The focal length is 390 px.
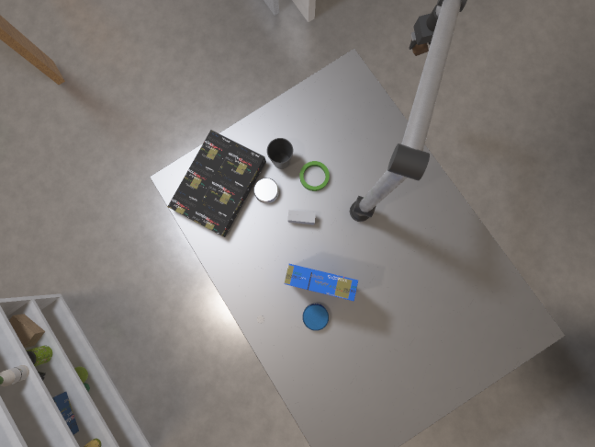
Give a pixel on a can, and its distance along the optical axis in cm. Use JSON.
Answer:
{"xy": [266, 190], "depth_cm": 130.2}

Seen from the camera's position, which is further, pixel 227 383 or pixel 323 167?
pixel 227 383

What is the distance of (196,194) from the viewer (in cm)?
127.7

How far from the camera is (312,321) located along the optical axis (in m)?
1.246

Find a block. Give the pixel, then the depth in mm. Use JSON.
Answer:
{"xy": [301, 217], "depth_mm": 1271}

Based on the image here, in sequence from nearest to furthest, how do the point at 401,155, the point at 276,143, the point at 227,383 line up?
the point at 401,155 < the point at 276,143 < the point at 227,383

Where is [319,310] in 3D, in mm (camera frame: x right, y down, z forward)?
(71, 278, 1250)

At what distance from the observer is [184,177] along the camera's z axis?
1285 millimetres

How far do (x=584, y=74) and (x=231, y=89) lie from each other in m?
1.821

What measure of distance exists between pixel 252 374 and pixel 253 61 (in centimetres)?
161.8

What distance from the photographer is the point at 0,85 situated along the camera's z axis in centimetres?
206.8

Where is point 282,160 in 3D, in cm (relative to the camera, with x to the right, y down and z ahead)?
(-5.4, -21.9, 134.7)

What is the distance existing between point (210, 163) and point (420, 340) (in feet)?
2.948

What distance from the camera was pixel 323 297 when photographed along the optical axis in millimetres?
1290

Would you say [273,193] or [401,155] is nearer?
[401,155]

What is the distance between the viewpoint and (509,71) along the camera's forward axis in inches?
80.93

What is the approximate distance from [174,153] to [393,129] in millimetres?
1180

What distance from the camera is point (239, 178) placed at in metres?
1.283

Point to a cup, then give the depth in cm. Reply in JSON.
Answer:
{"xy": [280, 153], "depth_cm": 135.0}

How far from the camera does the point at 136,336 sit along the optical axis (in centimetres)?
189.0
